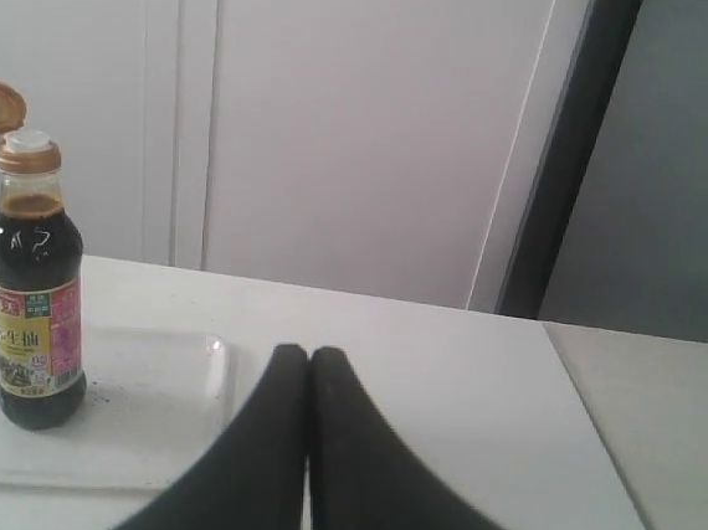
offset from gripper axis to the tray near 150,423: 12.8 cm to the left, 26.0 cm down.
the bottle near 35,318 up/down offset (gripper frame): 14.5 cm down.
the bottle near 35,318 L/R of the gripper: Left.
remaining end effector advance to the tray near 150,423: 32.6 cm.
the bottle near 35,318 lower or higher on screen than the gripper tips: Higher.
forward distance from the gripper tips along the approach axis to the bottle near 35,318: 29.8 cm.
